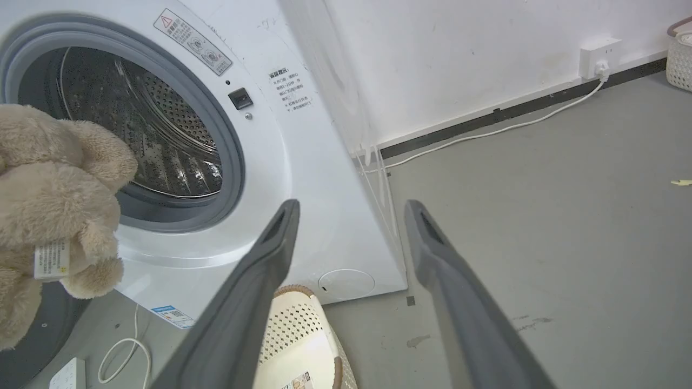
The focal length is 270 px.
The spot at (162, 223) sits 46.9 cm from the camera.
Looking through the camera, the basket near (303, 324) is about 55.1 cm away.
Out of the spot at (589, 170) and the spot at (580, 322), the one further from the camera is the spot at (589, 170).
In camera coordinates, the spot at (308, 197) has a depth of 38.8 cm.
The spot at (381, 203) and the spot at (315, 34) differ in depth, and the closer of them is the spot at (315, 34).
